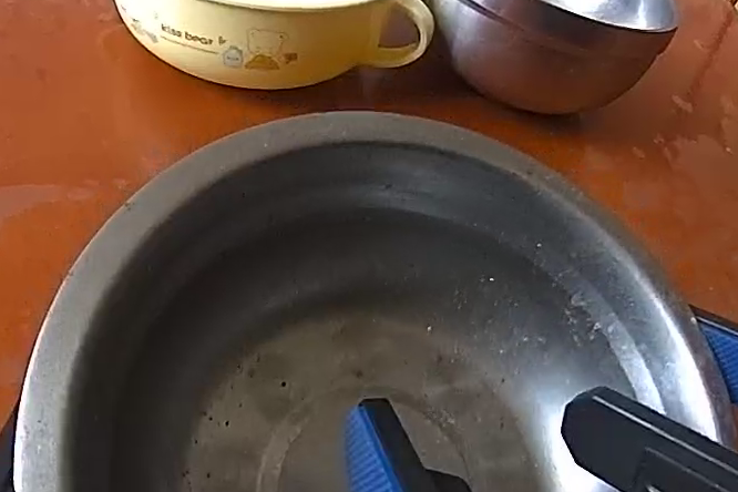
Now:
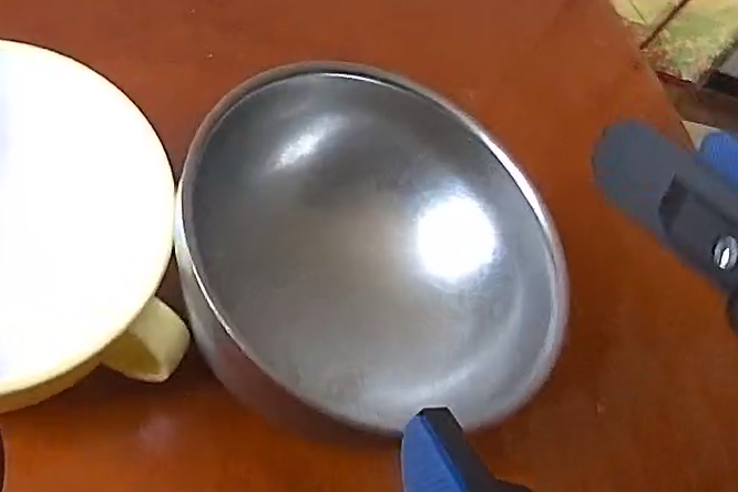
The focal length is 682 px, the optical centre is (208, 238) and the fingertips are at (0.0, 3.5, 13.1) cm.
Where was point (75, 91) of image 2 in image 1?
out of view
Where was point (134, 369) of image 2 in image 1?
[386, 55]
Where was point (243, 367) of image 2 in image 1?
out of view
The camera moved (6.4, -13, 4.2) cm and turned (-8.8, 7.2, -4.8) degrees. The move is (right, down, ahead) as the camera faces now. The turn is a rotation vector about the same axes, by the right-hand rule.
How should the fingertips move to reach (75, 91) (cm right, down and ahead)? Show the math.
Match in image 1: out of view, so can't triangulate
Depth: about 20.0 cm
Right of the camera = (x - centre x) * depth / focal length = (75 - 208) * 20.0 / 682 = -3.9 cm
Down from the camera = (y - centre y) * depth / focal length = (91 - 238) * 20.0 / 682 = -4.3 cm
Offset = (right, down, depth) - fingertips = (-3.9, -4.3, 20.0) - (0.0, 3.5, 13.1) = (-3.9, -7.8, 6.9) cm
Between the fingers? no
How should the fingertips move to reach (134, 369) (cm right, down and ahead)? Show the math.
Match in image 1: (386, 55)
Lens distortion: small
Corrected for the turn = (386, 55) rotated by (8.8, -7.2, 4.8) degrees = (323, -44)
Shift in y = -44 - 369 = -413 px
Pixels from centre = -44 - 238 = -282 px
Depth = (focal length * move down - pixels from centre * move ahead) / shift = (682 * (-13) - (-282) * 4.2) / (-413) = (-8866 - (-1184.4)) / (-413) = -7681.6 / (-413) = 18.6 cm
Right of the camera = (x - centre x) * depth / focal length = (134 - 208) * 18.6 / 682 = -2.0 cm
Down from the camera = (y - centre y) * depth / focal length = (369 - 238) * 18.6 / 682 = 3.6 cm
Offset = (right, down, depth) - fingertips = (-2.0, 3.6, 18.6) - (0.0, 3.5, 13.1) = (-2.0, 0.1, 5.5) cm
Between the fingers? no
